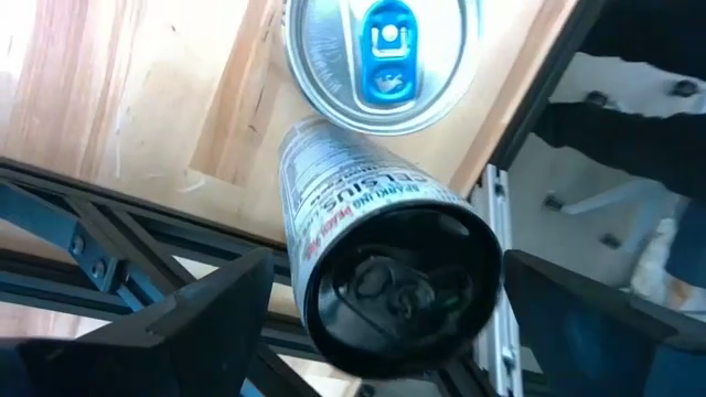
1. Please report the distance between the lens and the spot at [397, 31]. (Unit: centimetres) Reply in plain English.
The camera sees the spot at [397, 31] at a depth of 11.4 centimetres.
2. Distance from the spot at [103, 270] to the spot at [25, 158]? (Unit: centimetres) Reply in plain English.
The vector from the spot at [25, 158] to the spot at [103, 270] has a length of 9.2 centimetres.
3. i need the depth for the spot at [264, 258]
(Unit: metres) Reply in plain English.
Seen from the camera, the spot at [264, 258] lies at a depth of 0.097 metres.
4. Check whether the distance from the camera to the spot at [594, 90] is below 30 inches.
no
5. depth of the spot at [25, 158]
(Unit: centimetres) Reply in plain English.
The z-distance from the camera to the spot at [25, 158] is 19.4 centimetres.
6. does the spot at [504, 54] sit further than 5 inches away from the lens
yes
